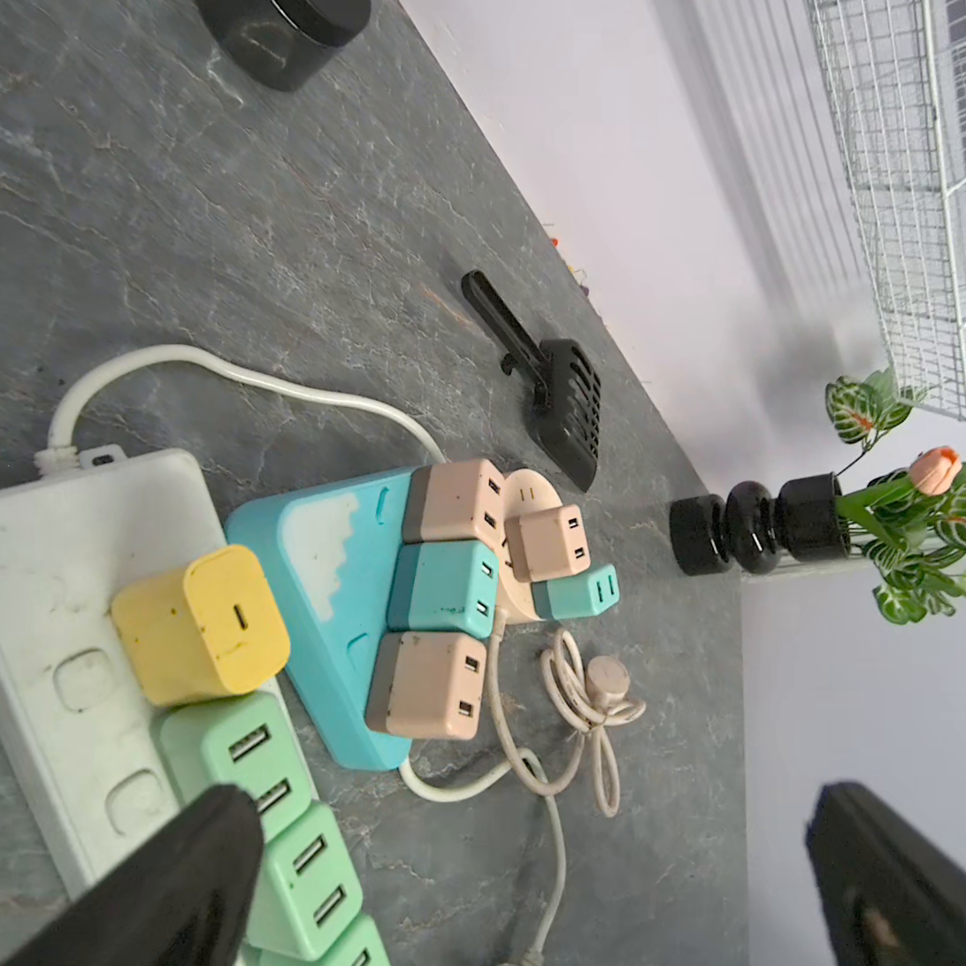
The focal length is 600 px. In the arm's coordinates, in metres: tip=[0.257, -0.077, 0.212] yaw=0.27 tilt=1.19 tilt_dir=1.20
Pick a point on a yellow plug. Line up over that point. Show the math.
Yellow plug: at (201, 627)
Spot straight below the gripper: (72, 775)
Error right in the image ≈ 0.007 m
Error up in the image ≈ 0.039 m
Image right, in the arm's axes = (cos(yaw), sin(yaw)) = (cos(0.27), sin(0.27)) = (0.964, 0.267)
Image up, in the arm's axes = (-sin(yaw), cos(yaw)) = (-0.267, 0.964)
Move = error right * image right + error up * image up = 0.007 * (0.964, 0.267) + 0.039 * (-0.267, 0.964) = (-0.004, 0.039) m
New position = tip + move = (0.257, -0.077) + (-0.004, 0.039) = (0.253, -0.038) m
Distance to move = sqrt((-0.004)^2 + 0.039^2) = 0.039 m
Lined up before moving (within 0.02 m)? 0.039 >= 0.02, so no
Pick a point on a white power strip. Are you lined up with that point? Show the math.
White power strip: at (30, 554)
Spot straight below the gripper: (72, 775)
Error right in the image ≈ -0.026 m
Error up in the image ≈ 0.059 m
Image right, in the arm's axes = (cos(yaw), sin(yaw)) = (cos(0.27), sin(0.27)) = (0.964, 0.267)
Image up, in the arm's axes = (-sin(yaw), cos(yaw)) = (-0.267, 0.964)
Move = error right * image right + error up * image up = -0.026 * (0.964, 0.267) + 0.059 * (-0.267, 0.964) = (-0.041, 0.050) m
New position = tip + move = (0.257, -0.077) + (-0.041, 0.050) = (0.216, -0.027) m
Distance to move = sqrt((-0.041)^2 + 0.050^2) = 0.065 m
Lined up (within 0.02 m)? 0.065 >= 0.02, so no
